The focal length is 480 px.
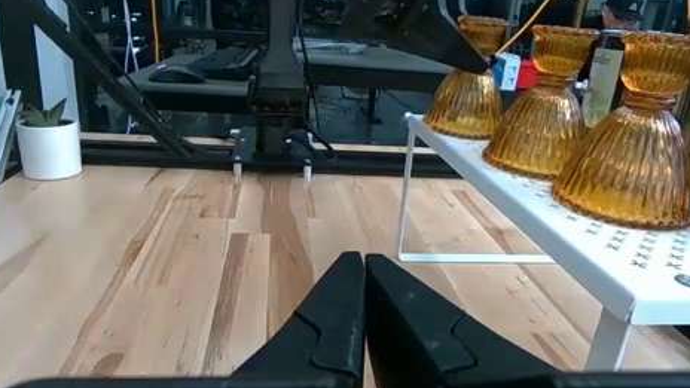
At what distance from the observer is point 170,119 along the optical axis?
3.402 ft

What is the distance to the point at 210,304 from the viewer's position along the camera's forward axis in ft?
1.34

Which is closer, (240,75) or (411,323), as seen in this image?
(411,323)

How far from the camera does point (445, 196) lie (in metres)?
0.71

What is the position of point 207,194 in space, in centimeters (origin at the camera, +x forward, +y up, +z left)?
(64.8, 0.0, 18.6)

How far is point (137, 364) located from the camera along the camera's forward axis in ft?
1.09

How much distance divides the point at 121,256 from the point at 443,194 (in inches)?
17.73

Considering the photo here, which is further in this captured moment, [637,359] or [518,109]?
[637,359]

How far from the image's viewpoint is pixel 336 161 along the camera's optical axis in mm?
790

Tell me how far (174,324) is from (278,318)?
0.270 feet

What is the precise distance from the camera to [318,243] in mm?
535

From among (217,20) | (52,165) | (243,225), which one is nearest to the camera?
(243,225)

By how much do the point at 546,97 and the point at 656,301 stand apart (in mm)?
170

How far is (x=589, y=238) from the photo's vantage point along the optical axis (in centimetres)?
22.3

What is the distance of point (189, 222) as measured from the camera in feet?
1.83

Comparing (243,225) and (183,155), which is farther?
(183,155)

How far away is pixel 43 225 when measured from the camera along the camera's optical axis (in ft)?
1.70

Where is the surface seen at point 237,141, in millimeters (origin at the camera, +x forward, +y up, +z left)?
(782, 85, 176)

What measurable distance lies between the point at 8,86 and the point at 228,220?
398 millimetres

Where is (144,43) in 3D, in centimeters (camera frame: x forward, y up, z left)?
(331.8, 105.3, 140.4)

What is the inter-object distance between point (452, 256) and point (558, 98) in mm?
250

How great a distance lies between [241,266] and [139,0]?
3344 mm

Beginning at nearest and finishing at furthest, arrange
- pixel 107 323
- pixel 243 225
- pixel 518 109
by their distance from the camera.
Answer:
pixel 518 109, pixel 107 323, pixel 243 225
